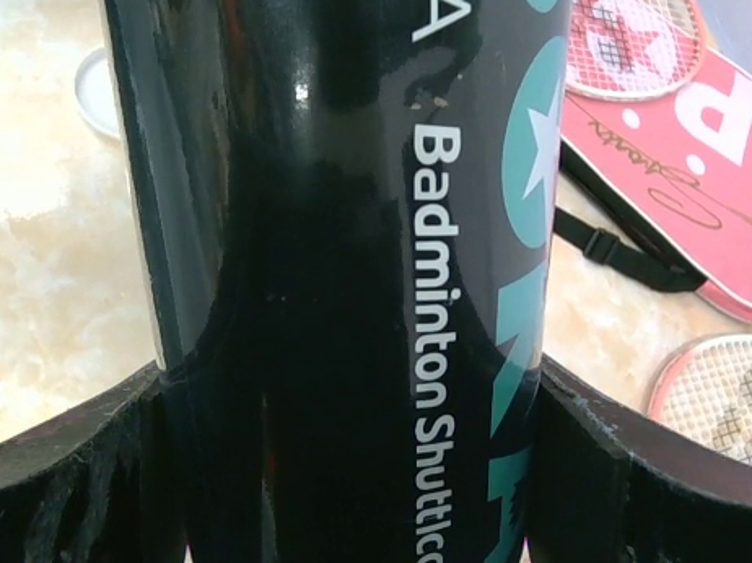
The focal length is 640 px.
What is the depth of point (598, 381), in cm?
42.8
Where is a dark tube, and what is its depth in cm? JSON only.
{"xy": [339, 44], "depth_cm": 6.9}
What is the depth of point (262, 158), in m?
0.07
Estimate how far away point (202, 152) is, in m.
0.08
